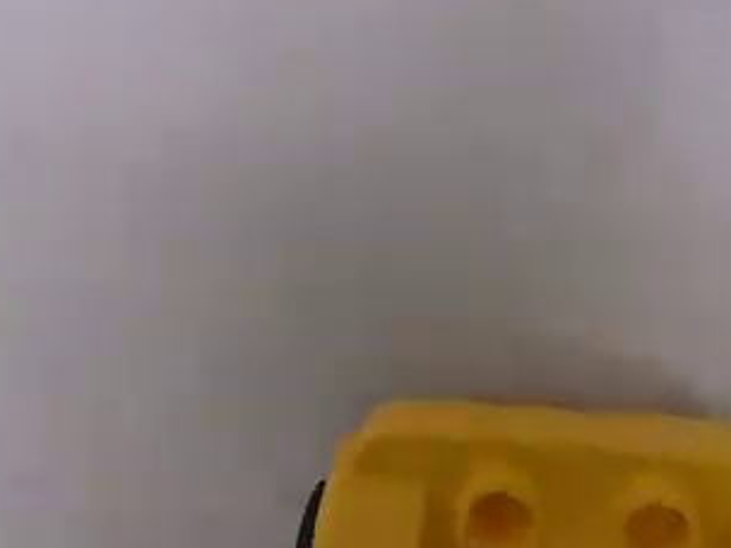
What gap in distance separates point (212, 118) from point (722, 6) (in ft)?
0.19

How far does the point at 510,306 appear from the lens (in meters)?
0.11

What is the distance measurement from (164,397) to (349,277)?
3.0 cm

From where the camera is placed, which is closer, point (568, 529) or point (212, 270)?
point (568, 529)

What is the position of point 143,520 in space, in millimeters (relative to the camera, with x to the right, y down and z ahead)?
(-30, 34, 128)

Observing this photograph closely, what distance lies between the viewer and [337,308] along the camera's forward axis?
0.12 metres

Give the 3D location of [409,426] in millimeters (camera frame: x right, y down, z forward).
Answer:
(5, 15, 94)

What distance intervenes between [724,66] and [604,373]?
38 millimetres

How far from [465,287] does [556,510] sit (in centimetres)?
3.2

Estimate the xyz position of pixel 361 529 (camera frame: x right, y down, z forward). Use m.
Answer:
(0.000, 0.025, 0.089)

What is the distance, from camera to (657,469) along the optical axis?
89 millimetres

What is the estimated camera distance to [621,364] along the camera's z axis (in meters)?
0.11

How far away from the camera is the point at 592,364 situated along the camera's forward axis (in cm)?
11.2

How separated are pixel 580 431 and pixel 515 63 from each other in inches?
1.64

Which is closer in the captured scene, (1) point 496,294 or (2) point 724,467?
(2) point 724,467

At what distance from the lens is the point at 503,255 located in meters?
0.11

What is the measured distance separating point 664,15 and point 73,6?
0.221 ft

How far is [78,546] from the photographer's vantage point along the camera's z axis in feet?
0.43

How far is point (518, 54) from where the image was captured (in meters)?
0.10

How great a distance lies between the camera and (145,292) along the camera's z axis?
120mm
